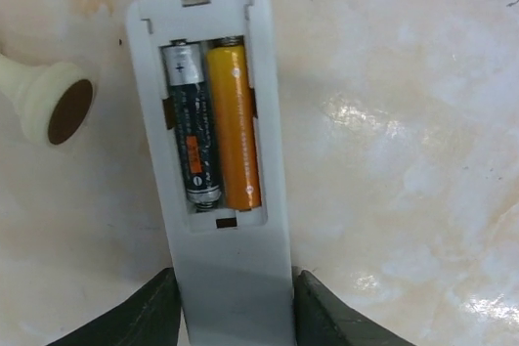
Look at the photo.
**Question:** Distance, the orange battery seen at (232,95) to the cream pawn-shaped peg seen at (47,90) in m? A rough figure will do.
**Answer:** 0.05 meters

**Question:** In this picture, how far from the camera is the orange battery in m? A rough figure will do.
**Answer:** 0.11 meters

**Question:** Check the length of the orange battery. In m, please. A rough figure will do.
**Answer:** 0.04 meters

